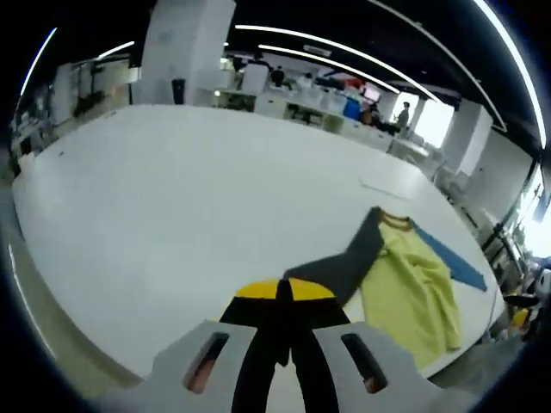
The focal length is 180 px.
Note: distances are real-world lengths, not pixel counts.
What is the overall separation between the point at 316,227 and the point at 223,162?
0.297 meters

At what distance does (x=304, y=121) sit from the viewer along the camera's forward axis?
410.6cm

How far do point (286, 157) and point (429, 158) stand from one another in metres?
2.476

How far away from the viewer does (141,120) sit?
63.9 cm

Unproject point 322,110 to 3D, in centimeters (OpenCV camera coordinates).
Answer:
(51.0, -118.7, 213.5)

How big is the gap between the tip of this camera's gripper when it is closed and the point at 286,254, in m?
0.161

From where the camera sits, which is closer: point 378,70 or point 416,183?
point 416,183

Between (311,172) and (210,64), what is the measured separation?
9.223 ft

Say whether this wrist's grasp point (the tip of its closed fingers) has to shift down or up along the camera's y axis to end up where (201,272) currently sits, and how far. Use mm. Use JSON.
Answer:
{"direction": "down", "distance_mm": 46}

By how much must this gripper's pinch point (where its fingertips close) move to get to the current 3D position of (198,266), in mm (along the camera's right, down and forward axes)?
(-116, 40, 101)

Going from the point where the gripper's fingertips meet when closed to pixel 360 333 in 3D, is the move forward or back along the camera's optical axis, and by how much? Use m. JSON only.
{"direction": "back", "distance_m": 0.075}

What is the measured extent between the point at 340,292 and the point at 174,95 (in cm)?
199.2

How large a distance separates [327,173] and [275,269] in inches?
15.19

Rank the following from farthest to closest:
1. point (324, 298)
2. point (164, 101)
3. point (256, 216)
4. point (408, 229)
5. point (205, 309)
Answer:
point (164, 101) → point (408, 229) → point (256, 216) → point (205, 309) → point (324, 298)

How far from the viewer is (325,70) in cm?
526.1

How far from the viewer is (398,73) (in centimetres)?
383.5

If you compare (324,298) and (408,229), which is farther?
(408,229)

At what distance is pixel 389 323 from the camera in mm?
201

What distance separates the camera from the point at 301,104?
2090 mm

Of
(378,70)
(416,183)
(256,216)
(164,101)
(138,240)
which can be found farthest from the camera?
(378,70)

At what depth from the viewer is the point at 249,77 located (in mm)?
1907

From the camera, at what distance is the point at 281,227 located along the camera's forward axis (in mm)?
327

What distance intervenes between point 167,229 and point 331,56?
7.129 metres

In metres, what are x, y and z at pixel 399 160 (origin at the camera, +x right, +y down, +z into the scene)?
(0.778, -0.278, 1.030)

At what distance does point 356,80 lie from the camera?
5.263 m

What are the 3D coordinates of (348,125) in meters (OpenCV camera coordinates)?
(0.854, -1.006, 2.149)

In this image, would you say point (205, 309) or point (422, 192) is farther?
point (422, 192)
